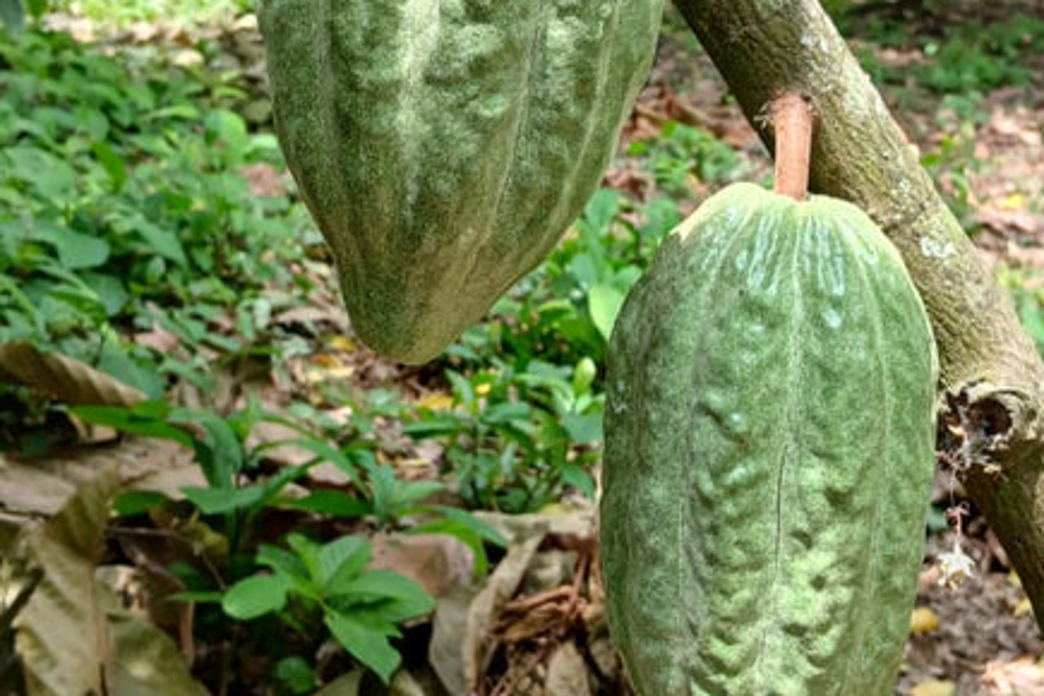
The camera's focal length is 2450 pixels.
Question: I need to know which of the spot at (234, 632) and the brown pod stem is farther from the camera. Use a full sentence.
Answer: Of the spot at (234, 632) and the brown pod stem, the one farther from the camera is the spot at (234, 632).

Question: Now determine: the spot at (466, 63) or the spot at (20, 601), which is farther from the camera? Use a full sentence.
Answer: Of the spot at (466, 63) and the spot at (20, 601), the one sitting further away is the spot at (20, 601).

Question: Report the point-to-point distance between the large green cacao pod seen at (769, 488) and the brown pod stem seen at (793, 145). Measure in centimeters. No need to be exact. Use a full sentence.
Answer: The direct distance between the large green cacao pod seen at (769, 488) and the brown pod stem seen at (793, 145) works out to 11 cm.

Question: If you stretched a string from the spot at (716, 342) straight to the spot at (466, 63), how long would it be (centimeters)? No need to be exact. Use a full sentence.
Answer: The spot at (716, 342) and the spot at (466, 63) sit about 13 cm from each other.

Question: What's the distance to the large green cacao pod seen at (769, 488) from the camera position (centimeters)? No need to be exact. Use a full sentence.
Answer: The camera sees the large green cacao pod seen at (769, 488) at a depth of 70 cm.

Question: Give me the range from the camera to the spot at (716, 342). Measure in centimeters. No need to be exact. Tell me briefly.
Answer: The spot at (716, 342) sits 71 cm from the camera.

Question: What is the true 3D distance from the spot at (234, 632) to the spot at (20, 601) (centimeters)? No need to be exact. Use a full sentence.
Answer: The spot at (234, 632) and the spot at (20, 601) sit about 21 cm from each other.

